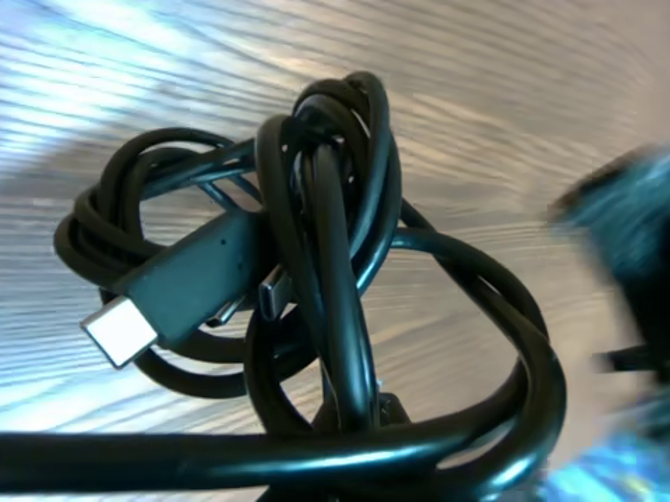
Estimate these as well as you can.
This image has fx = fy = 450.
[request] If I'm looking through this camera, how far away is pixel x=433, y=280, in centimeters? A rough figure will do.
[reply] 35 centimeters
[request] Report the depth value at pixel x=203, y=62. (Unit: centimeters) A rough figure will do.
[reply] 21 centimeters
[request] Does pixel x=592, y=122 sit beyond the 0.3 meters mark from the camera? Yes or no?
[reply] Yes
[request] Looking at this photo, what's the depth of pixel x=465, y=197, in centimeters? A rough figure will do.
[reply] 35 centimeters
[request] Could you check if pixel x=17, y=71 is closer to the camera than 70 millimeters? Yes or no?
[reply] No
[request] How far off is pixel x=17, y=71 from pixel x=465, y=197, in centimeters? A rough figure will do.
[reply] 28 centimeters
